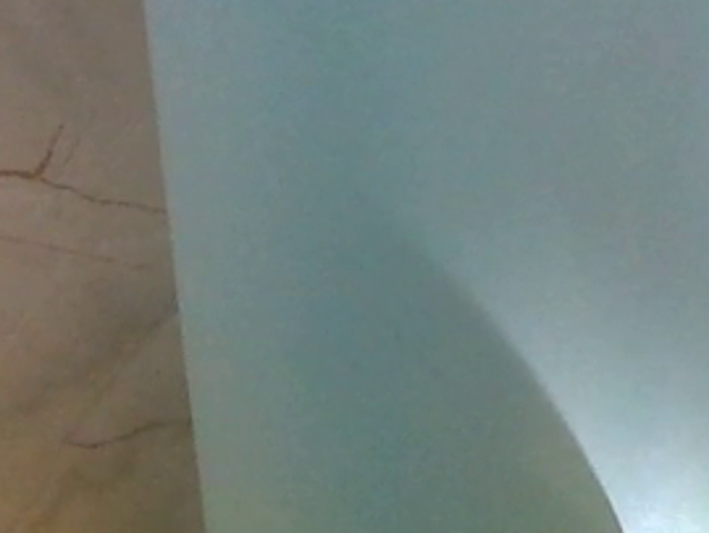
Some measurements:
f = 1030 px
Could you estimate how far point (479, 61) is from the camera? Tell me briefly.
That's 8.3 cm.
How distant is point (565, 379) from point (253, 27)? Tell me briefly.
Straight line: 4.2 cm.
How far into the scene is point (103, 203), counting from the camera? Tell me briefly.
7.9 cm, roughly.
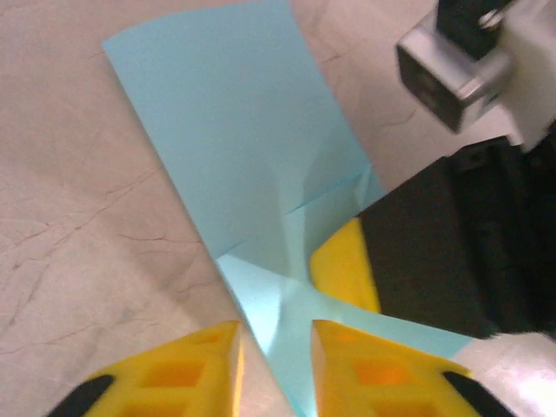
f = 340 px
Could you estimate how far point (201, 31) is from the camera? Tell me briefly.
That's 15.8 cm.
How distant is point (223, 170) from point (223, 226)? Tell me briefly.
Straight line: 2.5 cm.
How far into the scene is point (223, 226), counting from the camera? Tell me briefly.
14.6 cm, roughly.
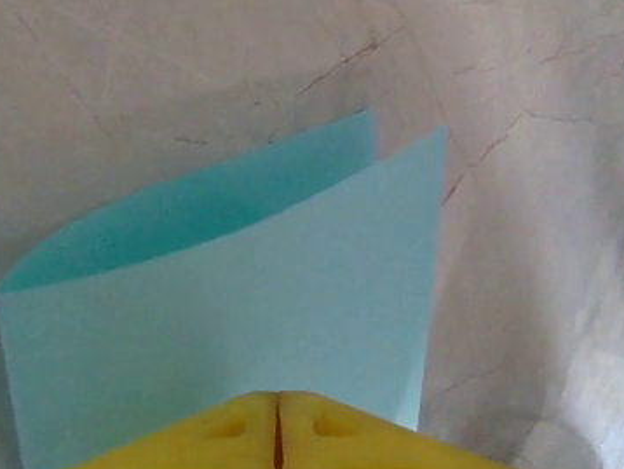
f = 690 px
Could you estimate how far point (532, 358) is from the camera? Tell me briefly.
That's 25.4 cm.
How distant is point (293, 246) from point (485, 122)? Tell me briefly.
Straight line: 8.5 cm.
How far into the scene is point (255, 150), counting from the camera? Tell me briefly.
12.3 cm, roughly.
